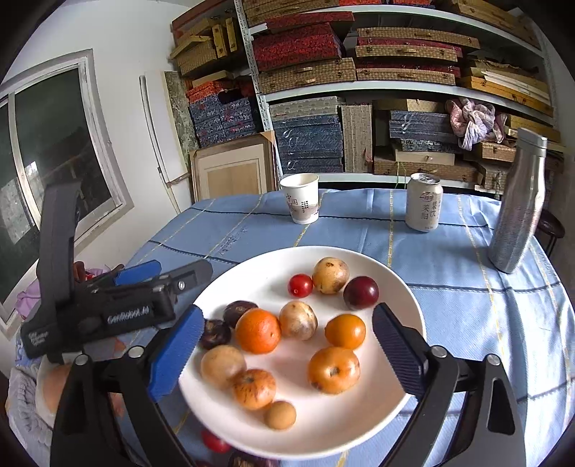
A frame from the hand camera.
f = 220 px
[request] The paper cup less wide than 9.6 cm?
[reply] yes
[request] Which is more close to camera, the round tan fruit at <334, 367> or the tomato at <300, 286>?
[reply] round tan fruit
